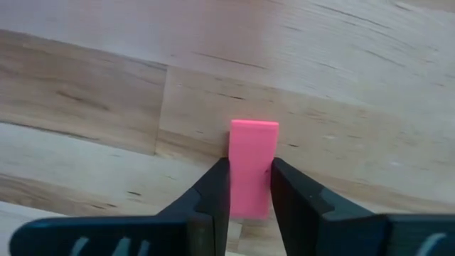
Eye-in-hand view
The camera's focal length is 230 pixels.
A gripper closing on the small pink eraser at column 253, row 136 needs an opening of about 1.6 centimeters.
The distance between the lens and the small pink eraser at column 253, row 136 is 9.1 centimeters.
